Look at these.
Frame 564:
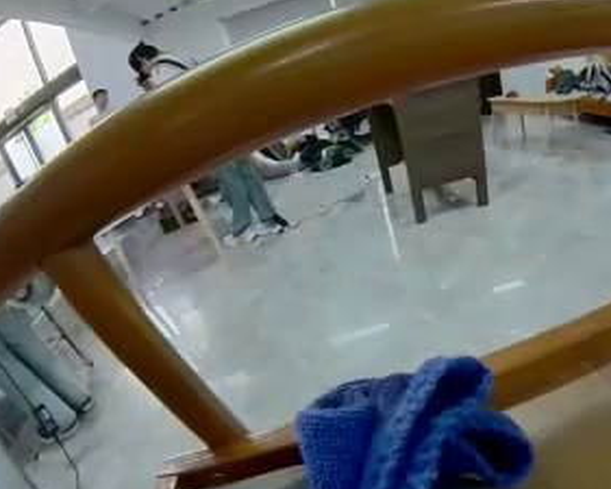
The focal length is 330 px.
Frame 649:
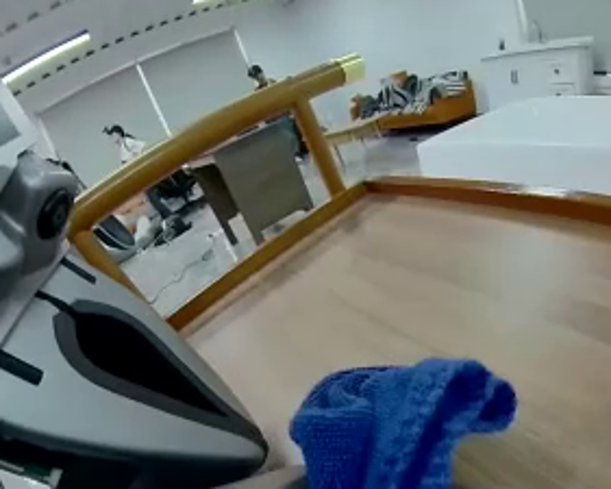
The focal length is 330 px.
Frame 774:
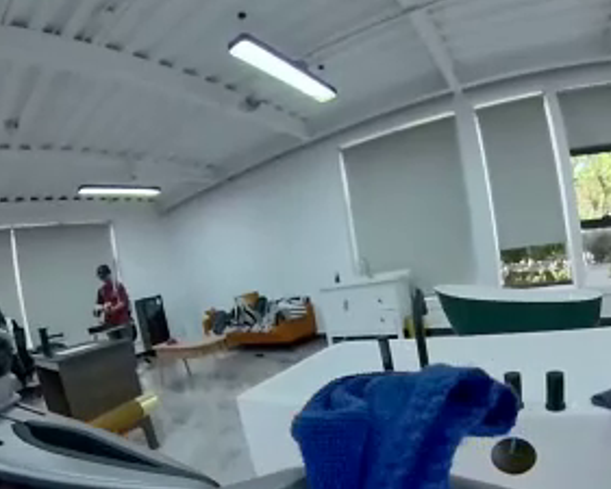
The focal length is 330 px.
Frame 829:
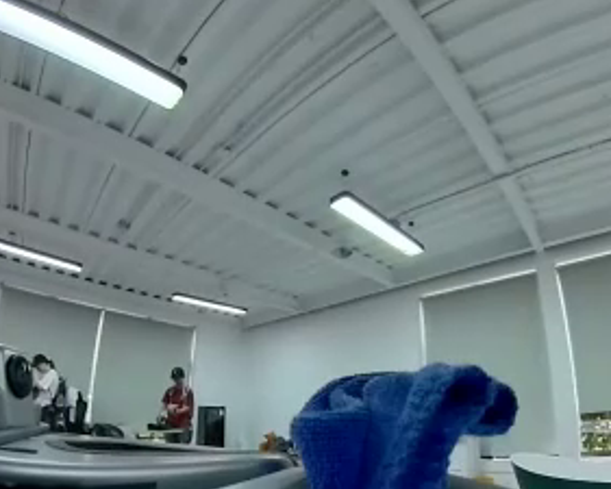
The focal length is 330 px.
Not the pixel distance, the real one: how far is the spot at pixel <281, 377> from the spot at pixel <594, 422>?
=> 4.51 meters
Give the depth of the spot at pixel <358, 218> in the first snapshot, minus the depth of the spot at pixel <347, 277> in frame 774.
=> -1.91 meters
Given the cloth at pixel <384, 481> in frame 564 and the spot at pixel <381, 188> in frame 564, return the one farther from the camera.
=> The spot at pixel <381, 188> in frame 564
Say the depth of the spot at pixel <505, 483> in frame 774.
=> 0.56 meters
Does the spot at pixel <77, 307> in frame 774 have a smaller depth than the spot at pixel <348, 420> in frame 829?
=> No
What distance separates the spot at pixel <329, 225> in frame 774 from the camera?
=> 4.35 meters
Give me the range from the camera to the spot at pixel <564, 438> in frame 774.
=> 0.49 meters
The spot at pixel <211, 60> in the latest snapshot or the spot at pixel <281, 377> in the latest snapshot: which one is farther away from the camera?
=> The spot at pixel <281, 377> in the latest snapshot
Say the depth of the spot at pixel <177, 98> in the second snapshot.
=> 5.19 meters
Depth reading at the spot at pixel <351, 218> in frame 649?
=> 0.32 meters
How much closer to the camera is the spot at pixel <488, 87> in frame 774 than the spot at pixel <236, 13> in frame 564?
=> 1.35 meters
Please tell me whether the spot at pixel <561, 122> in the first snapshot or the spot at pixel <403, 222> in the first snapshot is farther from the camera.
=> The spot at pixel <561, 122> in the first snapshot
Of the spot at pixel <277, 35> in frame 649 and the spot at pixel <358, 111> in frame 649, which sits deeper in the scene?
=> The spot at pixel <277, 35> in frame 649
